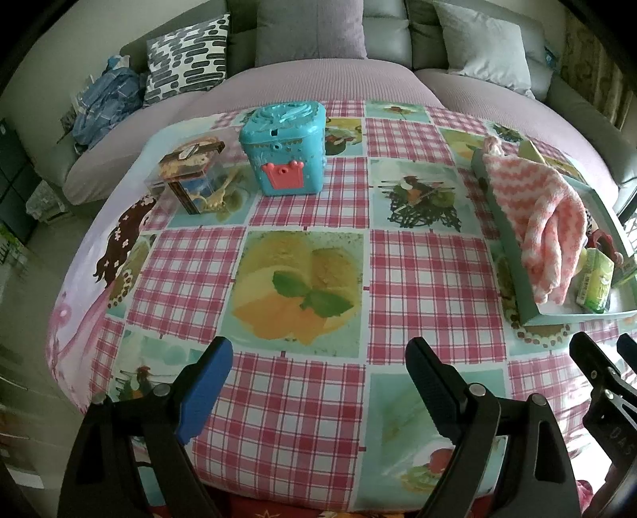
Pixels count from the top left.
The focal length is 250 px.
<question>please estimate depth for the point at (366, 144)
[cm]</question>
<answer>30.1 centimeters</answer>
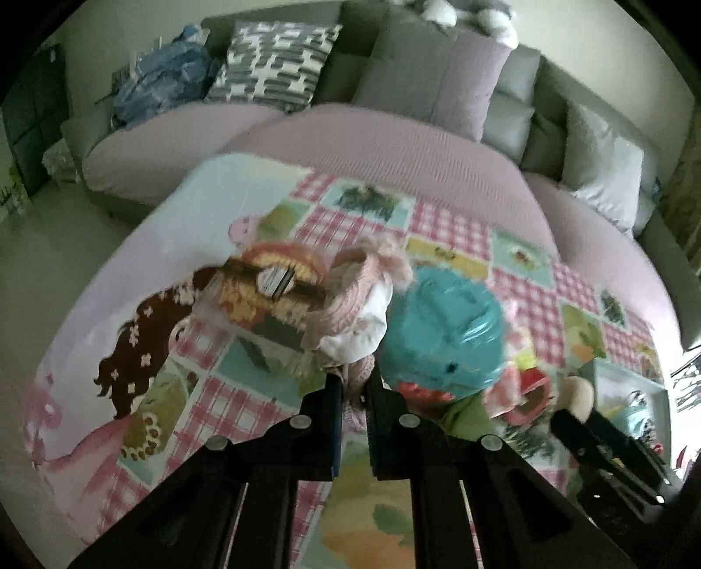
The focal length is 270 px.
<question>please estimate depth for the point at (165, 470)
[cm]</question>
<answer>14.6 centimeters</answer>
